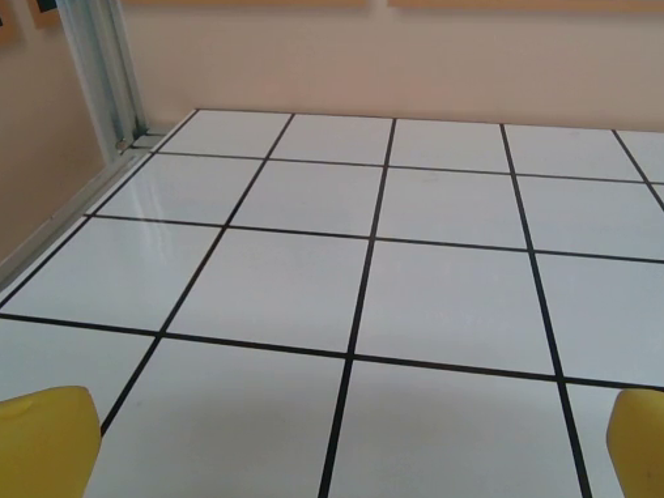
The estimated depth of the surface at 590,421 from the camera is 22 centimetres.
A string stretched from the surface at 18,17 to the surface at 584,46 would measure 46 centimetres.
The camera is separated from the surface at 84,147 by 48 centimetres.
The camera sees the surface at 584,46 at a depth of 43 centimetres.
The surface at 403,263 lies at roughly 31 centimetres from the camera.
